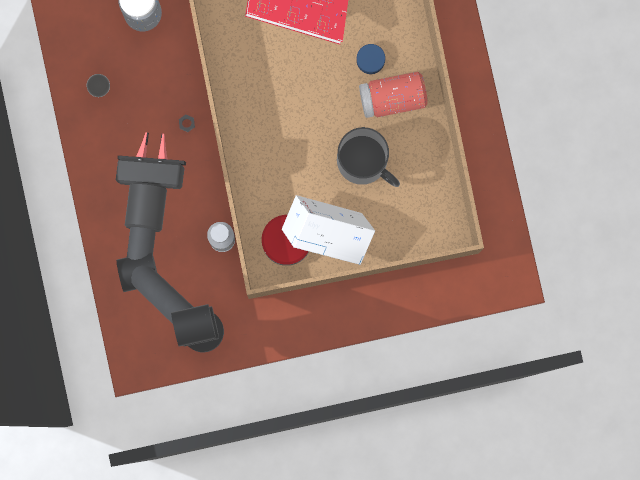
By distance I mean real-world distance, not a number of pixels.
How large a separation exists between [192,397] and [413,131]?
1.074 metres

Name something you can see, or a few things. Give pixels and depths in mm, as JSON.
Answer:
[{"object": "cylinder", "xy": [370, 59], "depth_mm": 4010}, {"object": "bottle", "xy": [221, 236], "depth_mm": 3890}]

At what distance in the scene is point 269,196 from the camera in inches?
158.00

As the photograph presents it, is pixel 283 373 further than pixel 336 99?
Yes

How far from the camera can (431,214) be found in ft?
13.163

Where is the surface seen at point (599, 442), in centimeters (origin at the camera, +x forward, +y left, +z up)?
(486.4, -57.9, -41.9)

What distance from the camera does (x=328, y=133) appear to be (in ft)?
13.198

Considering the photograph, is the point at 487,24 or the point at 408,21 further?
the point at 487,24

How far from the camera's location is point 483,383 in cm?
373.8

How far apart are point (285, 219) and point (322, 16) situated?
348 mm

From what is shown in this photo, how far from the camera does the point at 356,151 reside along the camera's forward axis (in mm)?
4016

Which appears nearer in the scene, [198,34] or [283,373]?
[198,34]

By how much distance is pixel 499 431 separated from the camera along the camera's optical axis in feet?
15.962

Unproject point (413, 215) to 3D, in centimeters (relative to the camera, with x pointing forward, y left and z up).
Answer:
(401.2, -16.0, 4.2)

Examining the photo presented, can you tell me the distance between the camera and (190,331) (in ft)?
11.796

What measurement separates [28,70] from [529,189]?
3.537 ft

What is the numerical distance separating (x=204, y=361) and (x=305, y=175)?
361mm

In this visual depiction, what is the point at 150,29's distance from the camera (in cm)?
403.0
